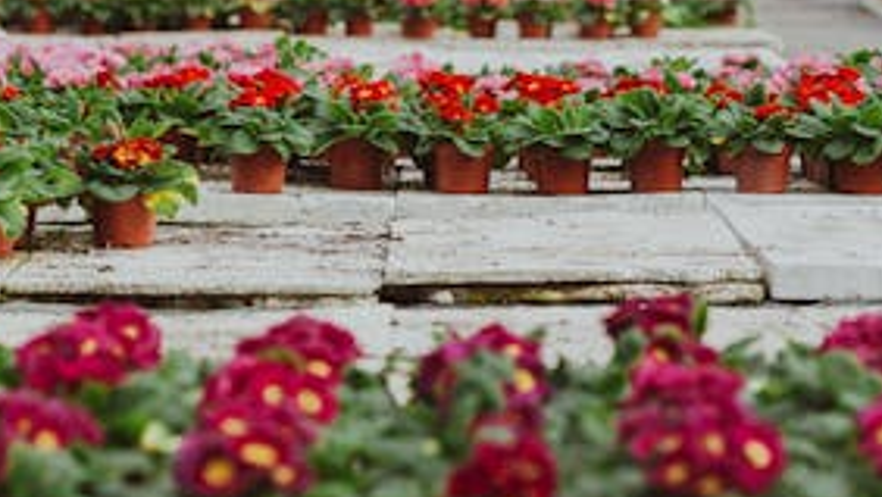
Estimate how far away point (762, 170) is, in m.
7.223
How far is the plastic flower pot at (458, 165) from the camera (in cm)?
721.9
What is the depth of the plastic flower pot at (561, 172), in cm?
718.8
